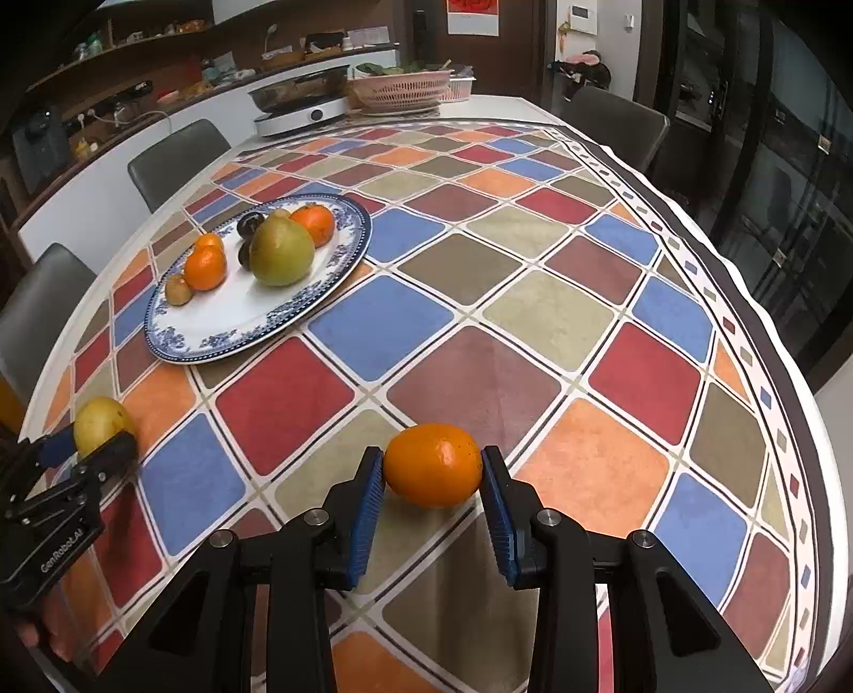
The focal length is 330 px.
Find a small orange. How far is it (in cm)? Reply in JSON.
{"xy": [433, 462], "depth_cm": 10.4}
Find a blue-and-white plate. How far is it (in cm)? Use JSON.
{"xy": [223, 321], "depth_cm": 20.4}
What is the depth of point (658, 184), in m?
1.358
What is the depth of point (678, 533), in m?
0.112
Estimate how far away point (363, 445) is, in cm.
15.1
